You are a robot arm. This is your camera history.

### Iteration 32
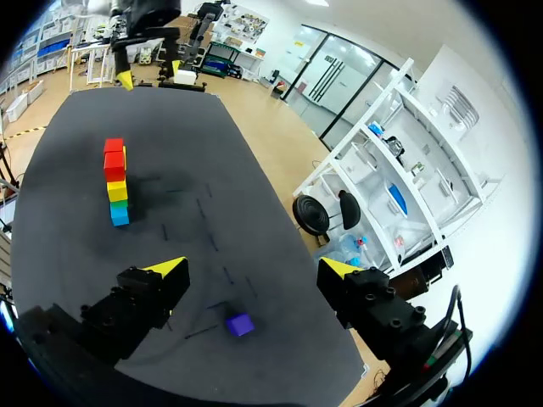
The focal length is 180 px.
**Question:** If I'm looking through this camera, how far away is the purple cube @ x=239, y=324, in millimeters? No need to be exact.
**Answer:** 218 millimetres

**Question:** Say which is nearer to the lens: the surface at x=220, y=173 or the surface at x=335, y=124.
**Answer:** the surface at x=220, y=173

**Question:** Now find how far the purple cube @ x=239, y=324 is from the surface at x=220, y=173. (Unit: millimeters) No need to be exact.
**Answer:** 333 millimetres

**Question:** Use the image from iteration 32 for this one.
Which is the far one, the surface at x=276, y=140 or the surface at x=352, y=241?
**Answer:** the surface at x=276, y=140


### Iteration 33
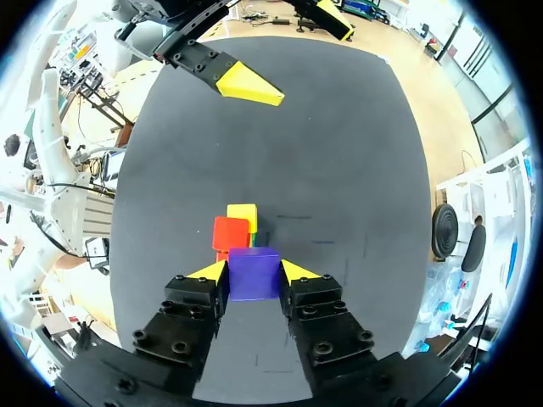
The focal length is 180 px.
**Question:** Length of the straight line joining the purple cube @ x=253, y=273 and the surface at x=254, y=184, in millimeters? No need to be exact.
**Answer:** 198 millimetres

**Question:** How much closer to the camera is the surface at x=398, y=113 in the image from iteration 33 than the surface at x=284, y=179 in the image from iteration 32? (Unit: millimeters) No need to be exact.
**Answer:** 1558 millimetres

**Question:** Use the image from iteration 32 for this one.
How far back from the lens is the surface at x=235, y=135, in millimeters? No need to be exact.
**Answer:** 562 millimetres

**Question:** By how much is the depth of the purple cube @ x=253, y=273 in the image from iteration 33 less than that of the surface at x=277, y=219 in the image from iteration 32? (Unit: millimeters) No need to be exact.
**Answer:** 339 millimetres

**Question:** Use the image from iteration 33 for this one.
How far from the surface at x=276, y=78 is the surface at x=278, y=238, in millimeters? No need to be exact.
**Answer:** 320 millimetres

